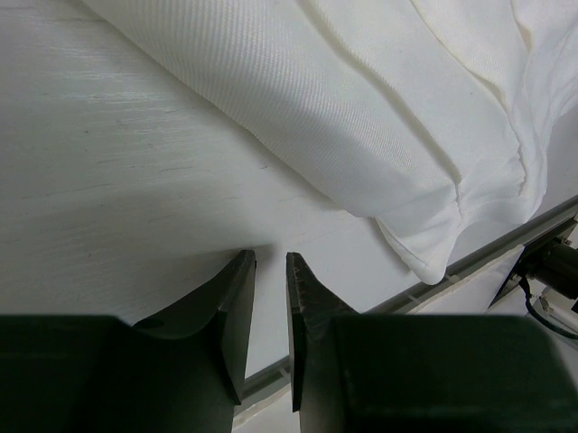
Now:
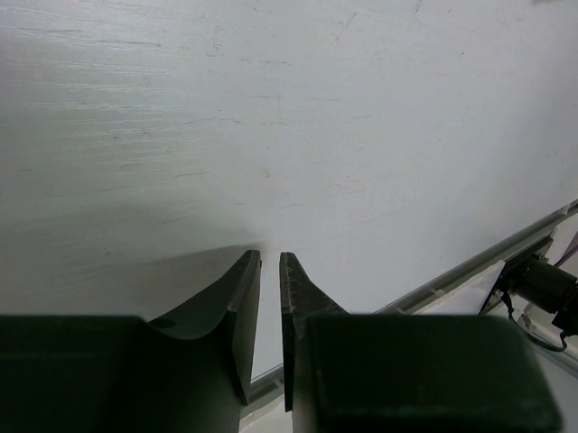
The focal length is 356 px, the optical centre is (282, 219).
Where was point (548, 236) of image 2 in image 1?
[572, 218]
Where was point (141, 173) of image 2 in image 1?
[120, 169]
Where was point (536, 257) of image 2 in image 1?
[558, 240]
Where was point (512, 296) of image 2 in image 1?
[530, 280]
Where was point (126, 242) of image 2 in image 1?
[109, 243]
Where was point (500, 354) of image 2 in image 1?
on the gripper
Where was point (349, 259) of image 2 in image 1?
[357, 250]
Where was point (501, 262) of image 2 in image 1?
[521, 246]
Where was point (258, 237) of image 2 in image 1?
[257, 232]
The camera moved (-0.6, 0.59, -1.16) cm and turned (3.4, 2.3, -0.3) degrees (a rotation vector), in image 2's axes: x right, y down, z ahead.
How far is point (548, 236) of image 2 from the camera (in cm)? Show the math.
Match in image 1: (572, 218)
Lens distortion: small
Corrected for the turn = (572, 218) rotated by (-3.4, -2.3, 0.3) degrees = (549, 240)
Parallax in y = 240 - 236 = 4 px, too small to triangulate
Estimated depth ≈ 54.2 cm
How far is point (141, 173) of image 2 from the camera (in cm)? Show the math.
Match in image 1: (120, 169)
Lens distortion: small
Corrected for the turn = (120, 169) rotated by (-3.4, -2.3, 0.3) degrees = (104, 189)
Parallax in x = 104 - 141 = -37 px
Pixels from centre = 104 - 282 = -178 px
Depth = (focal length * move right - pixels from centre * move ahead) / parallax = (356 * (-0.6) - (-178) * (-1.16)) / (-37) = (-213.6 - 206.48) / (-37) = -420.08 / (-37) = 11.4 cm
